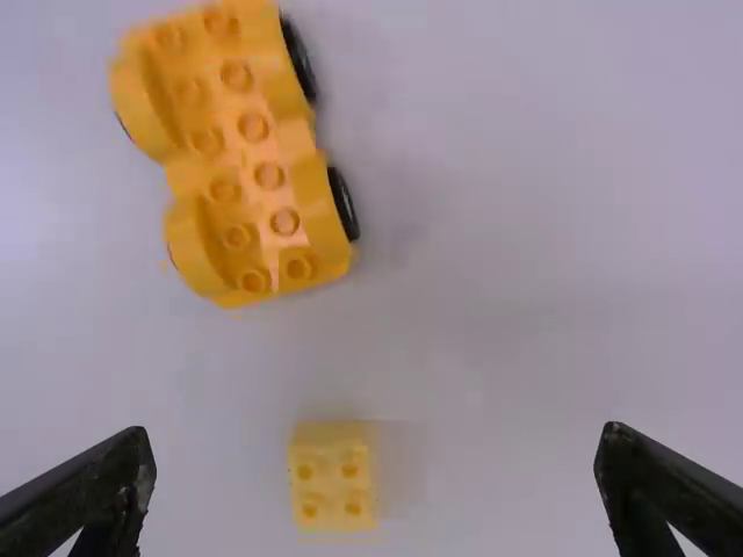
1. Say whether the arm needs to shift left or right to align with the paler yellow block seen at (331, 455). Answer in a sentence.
To grasp the paler yellow block seen at (331, 455), the jaws have to slide left.
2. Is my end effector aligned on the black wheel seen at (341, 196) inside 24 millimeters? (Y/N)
N
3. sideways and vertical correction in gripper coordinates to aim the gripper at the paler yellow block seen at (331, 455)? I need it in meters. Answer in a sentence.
The sideways and vertical offset from the gripper's axis to the paler yellow block seen at (331, 455) is 0.016 meters to the left and 0.055 meters down.
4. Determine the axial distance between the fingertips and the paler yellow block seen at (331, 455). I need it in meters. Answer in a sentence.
Projected onto the approach axis, the distance from the fingertips to the paler yellow block seen at (331, 455) comes to 0.050 meters.
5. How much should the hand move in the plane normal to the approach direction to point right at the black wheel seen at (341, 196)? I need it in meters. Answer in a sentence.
The alignment correction needed for the black wheel seen at (341, 196) in the end effector's frame is 0.011 meters to the left and 0.034 meters up.
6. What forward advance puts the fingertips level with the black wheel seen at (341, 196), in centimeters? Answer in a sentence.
The approach-axis offset between the TCP and the black wheel seen at (341, 196) is 7.2 centimeters.
